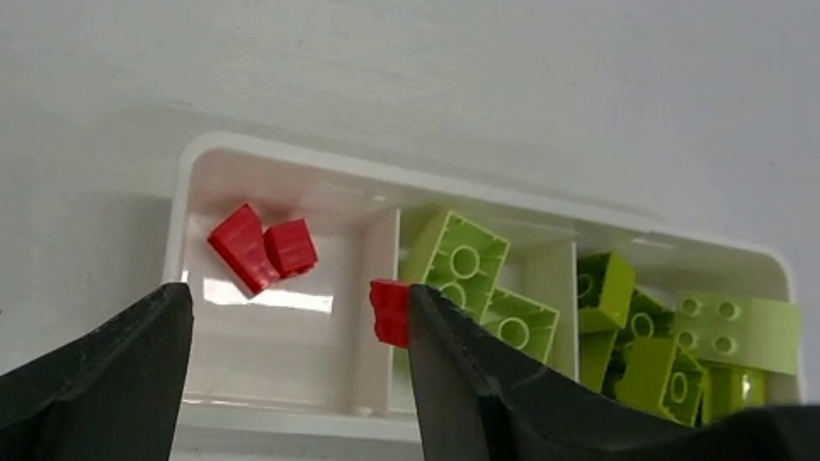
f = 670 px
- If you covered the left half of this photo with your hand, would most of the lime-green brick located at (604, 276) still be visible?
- yes
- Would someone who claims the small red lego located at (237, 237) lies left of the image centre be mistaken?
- no
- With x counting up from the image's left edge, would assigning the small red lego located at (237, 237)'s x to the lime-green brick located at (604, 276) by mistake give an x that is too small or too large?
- too small
